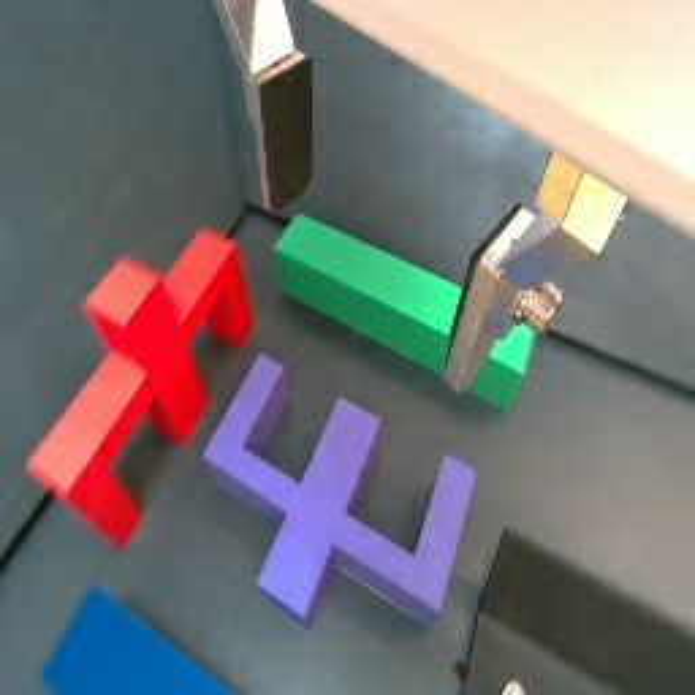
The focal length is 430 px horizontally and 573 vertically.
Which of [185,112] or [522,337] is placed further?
[185,112]

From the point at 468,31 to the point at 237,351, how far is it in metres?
0.30

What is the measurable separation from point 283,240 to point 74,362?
16.8cm

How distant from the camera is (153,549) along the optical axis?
0.887 feet

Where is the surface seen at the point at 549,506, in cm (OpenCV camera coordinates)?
(13.8, 7.6, 27.6)

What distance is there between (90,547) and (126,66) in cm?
27.8

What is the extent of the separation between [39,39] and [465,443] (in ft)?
1.22

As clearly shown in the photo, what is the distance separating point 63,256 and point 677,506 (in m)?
0.44

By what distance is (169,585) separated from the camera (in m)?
0.26

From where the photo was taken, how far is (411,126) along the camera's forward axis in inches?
14.03

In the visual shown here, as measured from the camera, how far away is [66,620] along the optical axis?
0.25 metres

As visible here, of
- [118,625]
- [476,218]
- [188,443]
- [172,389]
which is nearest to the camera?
[118,625]

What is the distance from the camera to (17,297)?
0.28 metres

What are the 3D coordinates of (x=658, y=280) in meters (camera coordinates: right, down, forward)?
(0.231, -0.038, 0.304)

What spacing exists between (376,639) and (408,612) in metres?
0.02

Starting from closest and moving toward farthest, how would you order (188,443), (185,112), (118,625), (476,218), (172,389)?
(118,625), (172,389), (188,443), (476,218), (185,112)

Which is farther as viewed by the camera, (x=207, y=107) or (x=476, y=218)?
(x=207, y=107)

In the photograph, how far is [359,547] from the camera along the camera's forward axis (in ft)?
0.78

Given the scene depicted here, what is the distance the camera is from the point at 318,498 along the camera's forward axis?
252 millimetres

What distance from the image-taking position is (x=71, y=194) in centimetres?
30.8

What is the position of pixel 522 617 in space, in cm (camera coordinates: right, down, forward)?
(10.2, 11.2, 23.5)

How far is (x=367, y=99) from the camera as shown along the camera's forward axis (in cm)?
36.7

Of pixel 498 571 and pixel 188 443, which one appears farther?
pixel 188 443
